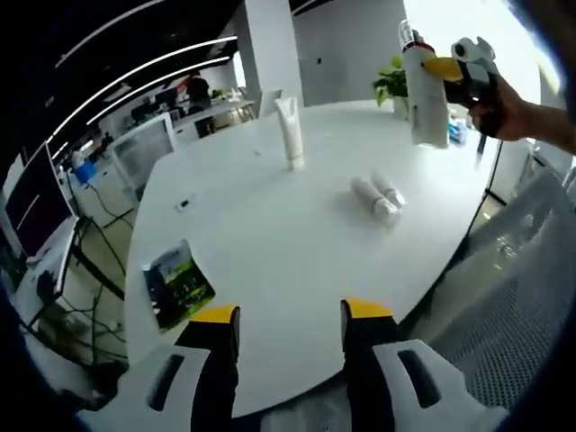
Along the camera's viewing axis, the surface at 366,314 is 8.5 cm out.
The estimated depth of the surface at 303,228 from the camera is 32.5 cm.
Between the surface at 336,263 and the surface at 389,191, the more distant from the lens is the surface at 389,191.
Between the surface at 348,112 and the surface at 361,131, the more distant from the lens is the surface at 348,112.
